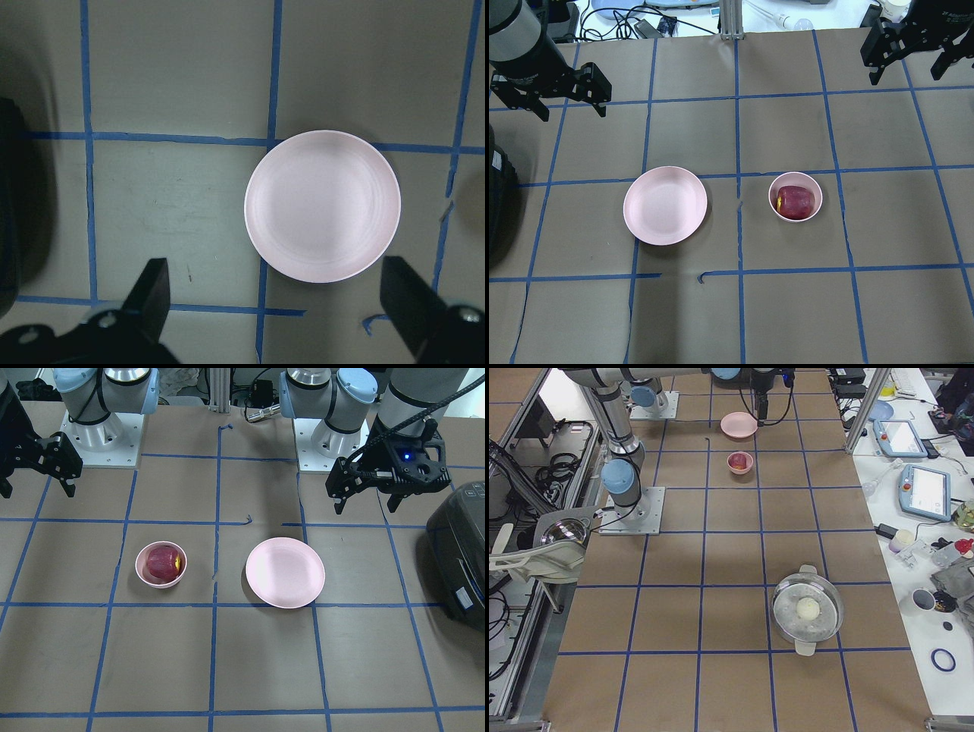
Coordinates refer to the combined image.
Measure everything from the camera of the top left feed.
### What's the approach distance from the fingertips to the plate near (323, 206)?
307 millimetres.

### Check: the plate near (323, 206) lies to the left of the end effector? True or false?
False.

